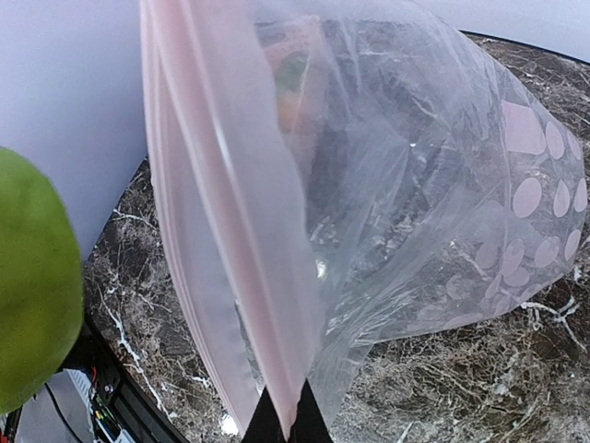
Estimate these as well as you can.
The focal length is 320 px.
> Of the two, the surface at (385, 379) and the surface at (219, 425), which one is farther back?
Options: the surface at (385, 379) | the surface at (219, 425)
the surface at (219, 425)
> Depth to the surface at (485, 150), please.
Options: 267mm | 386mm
267mm
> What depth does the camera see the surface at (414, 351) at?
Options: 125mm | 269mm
269mm
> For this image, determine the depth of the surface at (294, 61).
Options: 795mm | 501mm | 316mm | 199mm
316mm
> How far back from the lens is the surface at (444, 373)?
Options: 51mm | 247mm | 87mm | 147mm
247mm
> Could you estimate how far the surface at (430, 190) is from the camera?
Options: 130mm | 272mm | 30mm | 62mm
272mm
